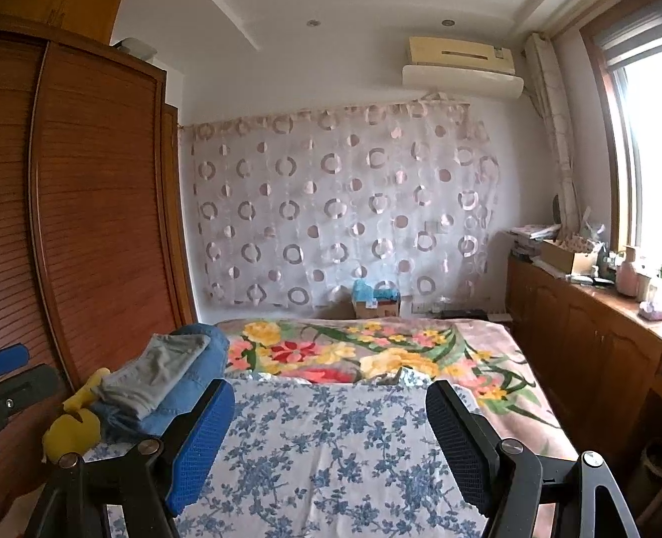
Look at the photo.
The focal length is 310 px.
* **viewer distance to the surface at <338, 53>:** 203.9 cm.
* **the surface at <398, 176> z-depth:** 216.2 cm.
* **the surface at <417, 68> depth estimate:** 178.8 cm.
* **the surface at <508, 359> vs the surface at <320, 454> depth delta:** 76.1 cm.
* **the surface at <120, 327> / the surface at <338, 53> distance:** 227.4 cm.
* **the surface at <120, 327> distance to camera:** 105.2 cm.
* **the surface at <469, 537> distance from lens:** 23.2 cm.
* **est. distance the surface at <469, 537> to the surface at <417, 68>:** 229.5 cm.
